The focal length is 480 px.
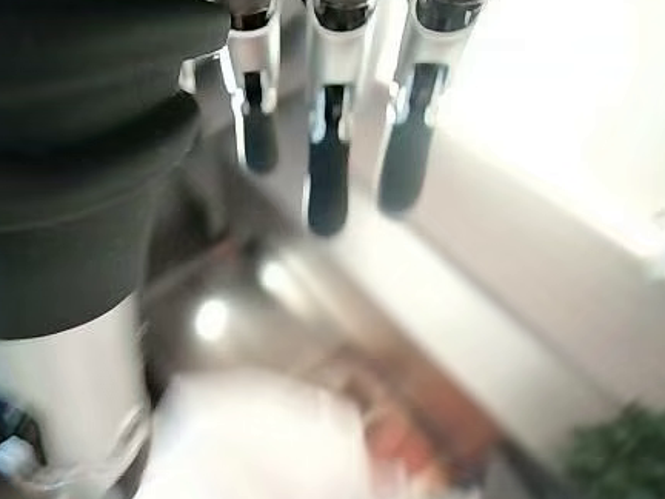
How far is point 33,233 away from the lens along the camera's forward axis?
0.198 feet

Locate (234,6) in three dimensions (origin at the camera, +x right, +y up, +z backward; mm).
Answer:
(-26, 65, -129)

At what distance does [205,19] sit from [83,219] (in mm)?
31

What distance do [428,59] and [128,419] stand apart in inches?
4.86

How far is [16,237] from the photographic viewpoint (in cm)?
5.9

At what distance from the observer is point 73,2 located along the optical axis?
44 mm

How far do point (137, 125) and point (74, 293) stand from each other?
0.097ft

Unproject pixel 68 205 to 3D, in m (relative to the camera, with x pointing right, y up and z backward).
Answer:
(-0.033, 0.006, -0.057)

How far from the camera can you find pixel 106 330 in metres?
0.08

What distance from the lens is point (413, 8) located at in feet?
0.42

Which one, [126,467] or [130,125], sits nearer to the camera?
[130,125]

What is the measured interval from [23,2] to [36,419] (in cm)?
8.1

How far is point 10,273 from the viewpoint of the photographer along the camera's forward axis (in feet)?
0.21

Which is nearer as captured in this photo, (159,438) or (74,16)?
(74,16)

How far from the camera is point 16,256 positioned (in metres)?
0.06

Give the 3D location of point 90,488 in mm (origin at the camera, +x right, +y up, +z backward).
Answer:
(-58, -58, -110)

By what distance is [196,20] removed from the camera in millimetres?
60

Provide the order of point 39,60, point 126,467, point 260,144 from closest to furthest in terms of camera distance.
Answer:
point 39,60, point 126,467, point 260,144

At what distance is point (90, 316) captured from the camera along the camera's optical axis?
0.08m

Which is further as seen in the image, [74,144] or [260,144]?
[260,144]

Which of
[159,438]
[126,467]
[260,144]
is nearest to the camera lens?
[126,467]

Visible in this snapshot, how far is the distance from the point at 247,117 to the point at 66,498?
0.413ft

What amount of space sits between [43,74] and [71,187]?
0.01 m
